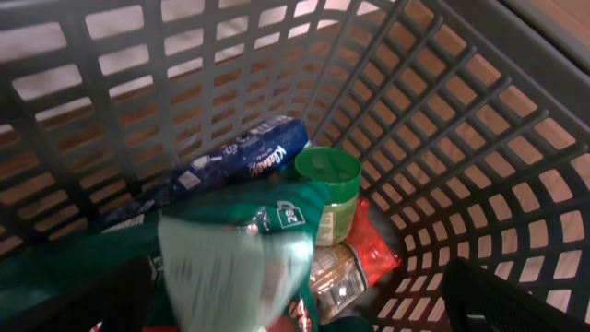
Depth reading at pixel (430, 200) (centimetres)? It's 31.6 centimetres away.
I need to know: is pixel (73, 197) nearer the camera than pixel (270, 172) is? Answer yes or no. yes
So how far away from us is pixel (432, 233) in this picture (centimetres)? The depth is 32.4 centimetres.
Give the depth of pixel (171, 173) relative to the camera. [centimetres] Roughly 26.7 centimetres.
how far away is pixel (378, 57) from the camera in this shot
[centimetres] It's about 28.4 centimetres away.
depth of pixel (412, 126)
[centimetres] That's 29.1 centimetres.
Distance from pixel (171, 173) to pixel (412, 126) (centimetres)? roughly 23.1 centimetres
